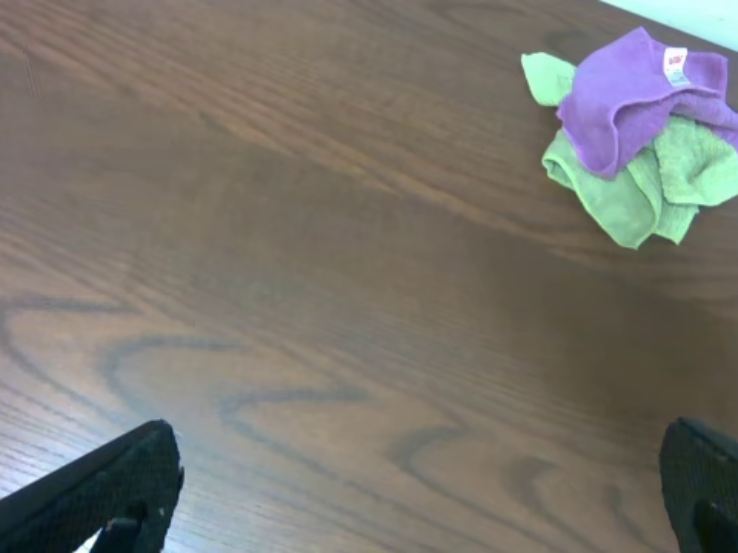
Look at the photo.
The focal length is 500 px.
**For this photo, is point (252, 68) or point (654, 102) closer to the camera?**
Point (654, 102).

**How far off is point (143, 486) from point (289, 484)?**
311 mm.

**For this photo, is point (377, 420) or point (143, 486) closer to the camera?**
Point (143, 486).

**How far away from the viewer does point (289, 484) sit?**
375 mm.

